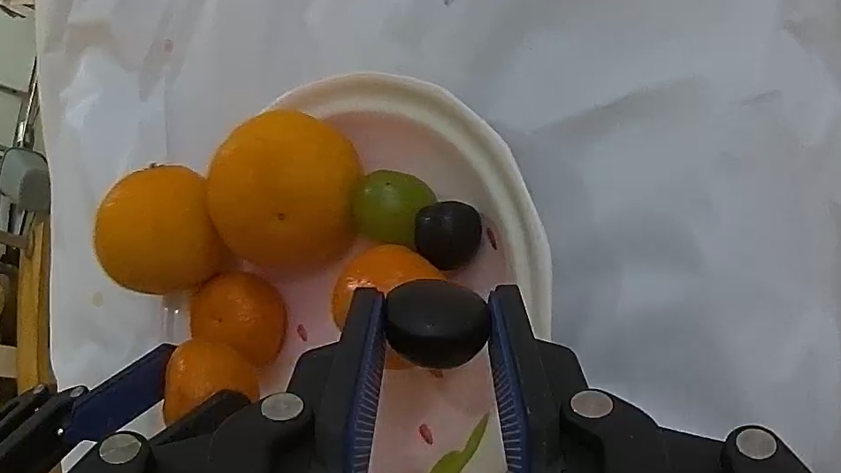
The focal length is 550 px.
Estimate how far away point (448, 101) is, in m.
0.192
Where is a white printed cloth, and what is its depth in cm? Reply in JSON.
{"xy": [813, 197], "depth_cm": 13.2}
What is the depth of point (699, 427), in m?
0.132
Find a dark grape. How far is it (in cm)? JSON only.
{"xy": [439, 323], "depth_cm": 11.4}
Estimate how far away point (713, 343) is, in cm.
13.6
